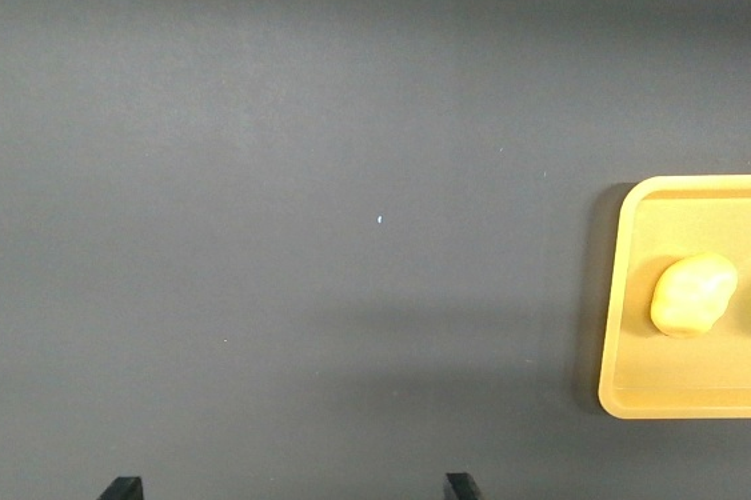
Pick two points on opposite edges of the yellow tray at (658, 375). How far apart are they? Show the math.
Physical size ≈ 26.4 cm
Opposite edges: (674, 178), (674, 418)
Apparent size = 418 - 178 = 240 px
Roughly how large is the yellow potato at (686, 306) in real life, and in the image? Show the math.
Physical size ≈ 9.3 cm
Opposite edges: (671, 337), (713, 253)
Apparent size = sqrt((713 - 671)^2 + (337 - 253)^2) = 94 px
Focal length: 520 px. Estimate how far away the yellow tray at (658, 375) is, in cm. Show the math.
Depth = focal length * physical size / apparent size = 520 * 26.4 / 240 = 57.2 cm
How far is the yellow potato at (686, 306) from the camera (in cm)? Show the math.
Depth = focal length * physical size / apparent size = 520 * 9.3 / 94 = 51.4 cm
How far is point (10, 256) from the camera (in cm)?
57.0
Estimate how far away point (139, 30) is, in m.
0.510
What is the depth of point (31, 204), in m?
0.555
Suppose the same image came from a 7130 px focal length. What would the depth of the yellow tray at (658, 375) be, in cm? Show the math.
Depth = focal length * physical size / apparent size = 7130 * 26.4 / 240 = 784.3 cm
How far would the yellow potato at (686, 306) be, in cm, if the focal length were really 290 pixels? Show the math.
Depth = focal length * physical size / apparent size = 290 * 9.3 / 94 = 28.7 cm
